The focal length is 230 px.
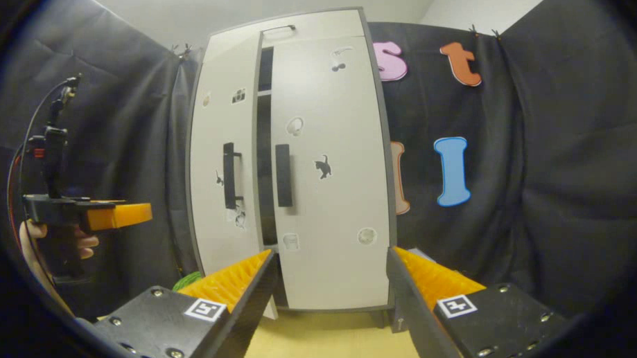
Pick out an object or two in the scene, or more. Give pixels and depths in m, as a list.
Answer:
- cabinet [294, 27]: 0.513 m

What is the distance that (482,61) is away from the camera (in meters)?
0.701

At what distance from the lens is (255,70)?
0.513 metres

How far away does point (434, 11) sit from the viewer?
125.1cm

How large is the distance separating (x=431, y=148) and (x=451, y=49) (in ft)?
1.880

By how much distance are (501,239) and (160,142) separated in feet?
6.104

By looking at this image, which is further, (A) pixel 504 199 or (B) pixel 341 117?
(A) pixel 504 199

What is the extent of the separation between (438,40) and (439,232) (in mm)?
1003

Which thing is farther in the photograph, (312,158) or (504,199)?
(504,199)

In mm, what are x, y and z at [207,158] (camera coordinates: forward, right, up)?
(545, -300, 56)

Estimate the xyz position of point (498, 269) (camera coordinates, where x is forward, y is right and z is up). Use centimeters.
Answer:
(77.4, 90.7, -56.7)

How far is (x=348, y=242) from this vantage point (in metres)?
0.480

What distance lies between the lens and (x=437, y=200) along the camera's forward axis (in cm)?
79.9

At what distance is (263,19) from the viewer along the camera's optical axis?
53.1 centimetres

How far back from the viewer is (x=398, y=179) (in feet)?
2.657

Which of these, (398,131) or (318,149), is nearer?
(318,149)

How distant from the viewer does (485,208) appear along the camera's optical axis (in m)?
0.758

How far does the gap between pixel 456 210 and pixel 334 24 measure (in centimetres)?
90.8
